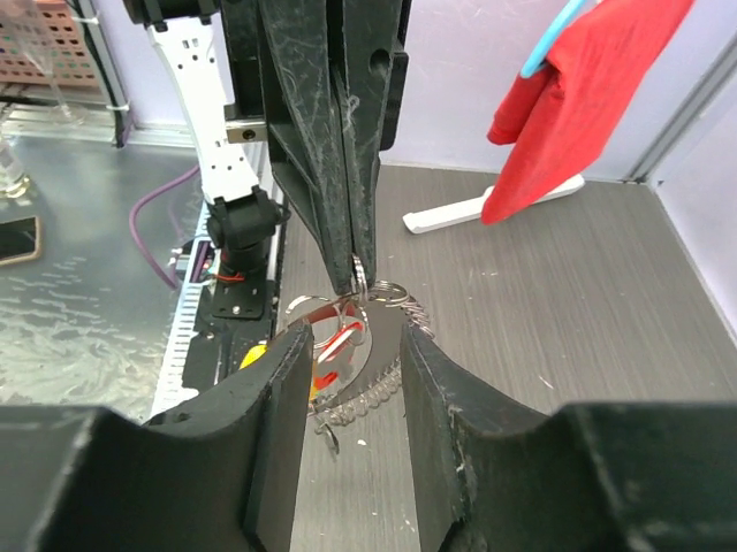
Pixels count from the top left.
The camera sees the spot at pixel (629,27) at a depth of 44.7 centimetres.
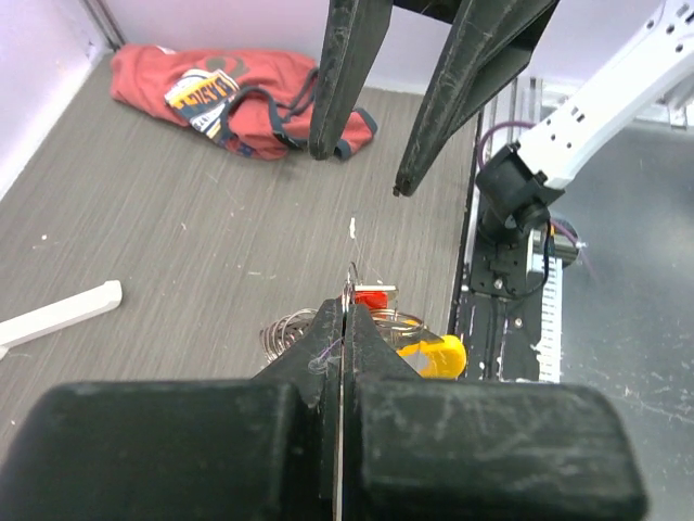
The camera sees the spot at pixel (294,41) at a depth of 75.2 centimetres.
